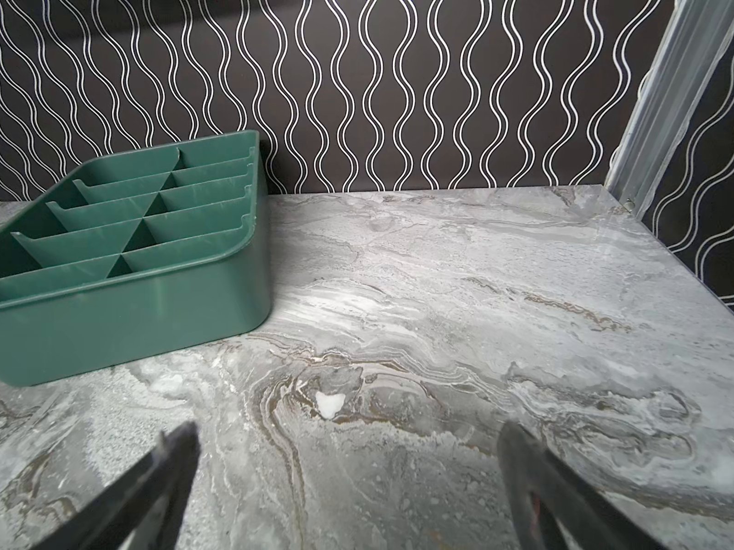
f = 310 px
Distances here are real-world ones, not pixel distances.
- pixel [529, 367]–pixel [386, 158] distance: 33.3cm
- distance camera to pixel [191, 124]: 45.7cm
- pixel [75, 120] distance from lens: 47.2cm
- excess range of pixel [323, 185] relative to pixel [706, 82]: 16.3cm
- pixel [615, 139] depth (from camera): 41.3cm
